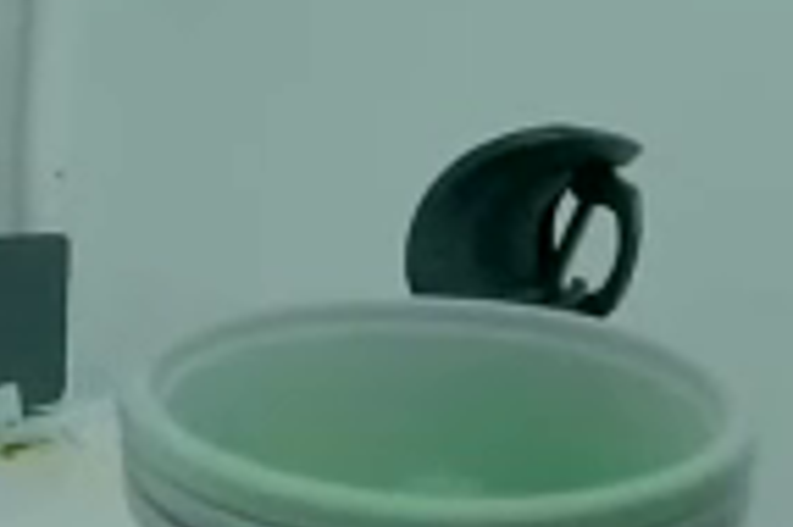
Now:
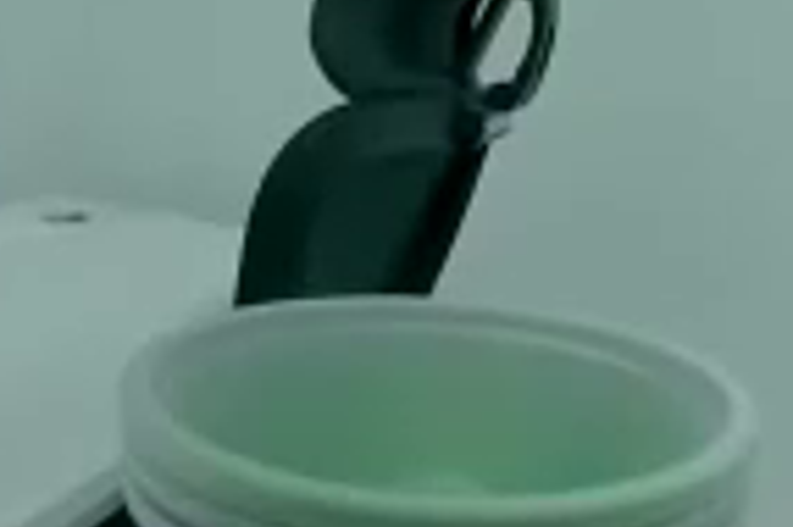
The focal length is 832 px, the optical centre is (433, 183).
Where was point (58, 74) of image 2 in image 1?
[152, 279]
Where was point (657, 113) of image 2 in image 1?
[736, 288]
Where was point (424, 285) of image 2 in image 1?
hidden
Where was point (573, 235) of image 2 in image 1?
hidden
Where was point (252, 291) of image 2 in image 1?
out of view
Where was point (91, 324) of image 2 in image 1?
out of view
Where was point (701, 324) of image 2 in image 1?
out of view
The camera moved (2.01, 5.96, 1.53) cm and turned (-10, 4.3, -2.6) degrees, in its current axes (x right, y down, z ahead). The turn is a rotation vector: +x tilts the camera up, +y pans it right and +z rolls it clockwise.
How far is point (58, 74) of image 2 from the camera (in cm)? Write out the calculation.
Same point in image 1: (152, 279)
Lens distortion: too large to triangulate
Depth by eye ~ 131.4 cm
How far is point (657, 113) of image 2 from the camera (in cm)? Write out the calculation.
Same point in image 1: (736, 288)
Lens distortion: too large to triangulate
Depth by eye ~ 110.1 cm
